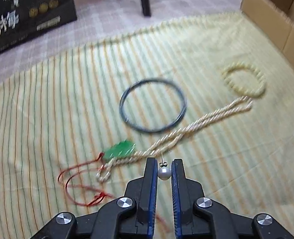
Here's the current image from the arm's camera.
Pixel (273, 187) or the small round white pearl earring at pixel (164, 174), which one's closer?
The small round white pearl earring at pixel (164, 174)

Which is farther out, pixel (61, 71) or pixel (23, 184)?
Pixel (61, 71)

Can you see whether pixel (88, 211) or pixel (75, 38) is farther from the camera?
Pixel (75, 38)

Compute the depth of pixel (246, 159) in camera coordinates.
6.7 inches

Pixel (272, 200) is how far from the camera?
5.8 inches

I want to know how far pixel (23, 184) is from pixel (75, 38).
9.0 inches

